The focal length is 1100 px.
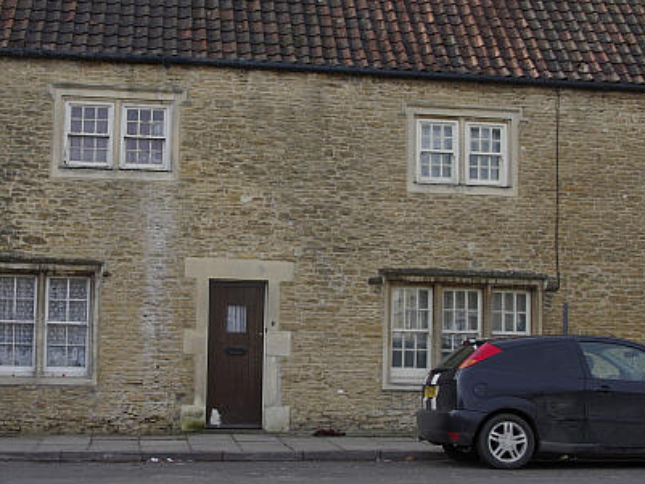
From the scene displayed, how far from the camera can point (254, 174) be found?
16.8 metres

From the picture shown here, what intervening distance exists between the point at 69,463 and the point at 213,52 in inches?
268

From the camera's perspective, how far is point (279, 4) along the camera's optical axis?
59.1 feet

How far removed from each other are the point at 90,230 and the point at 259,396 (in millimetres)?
3552

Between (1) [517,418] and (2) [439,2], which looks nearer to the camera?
(1) [517,418]

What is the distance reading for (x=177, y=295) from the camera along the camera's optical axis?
16.4 meters

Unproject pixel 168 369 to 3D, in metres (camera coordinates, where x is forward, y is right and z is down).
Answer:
(16.26, -2.29, 1.88)

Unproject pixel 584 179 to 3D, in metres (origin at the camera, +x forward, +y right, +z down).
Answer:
(17.61, 4.16, -1.00)

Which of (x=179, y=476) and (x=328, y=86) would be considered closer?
(x=179, y=476)

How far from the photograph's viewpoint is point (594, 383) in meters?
13.1

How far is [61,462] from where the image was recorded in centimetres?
1353

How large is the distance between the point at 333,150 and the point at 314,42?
181cm

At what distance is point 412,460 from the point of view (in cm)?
1427

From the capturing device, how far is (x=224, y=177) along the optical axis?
16676mm

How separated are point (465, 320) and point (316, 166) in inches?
133

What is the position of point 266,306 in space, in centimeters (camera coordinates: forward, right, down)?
(1669, -86, 98)

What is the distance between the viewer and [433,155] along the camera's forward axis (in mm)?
17459

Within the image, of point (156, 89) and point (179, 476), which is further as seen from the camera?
point (156, 89)

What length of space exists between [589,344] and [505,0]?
790cm

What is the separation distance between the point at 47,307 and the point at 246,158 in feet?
12.3

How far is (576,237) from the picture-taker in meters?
17.5
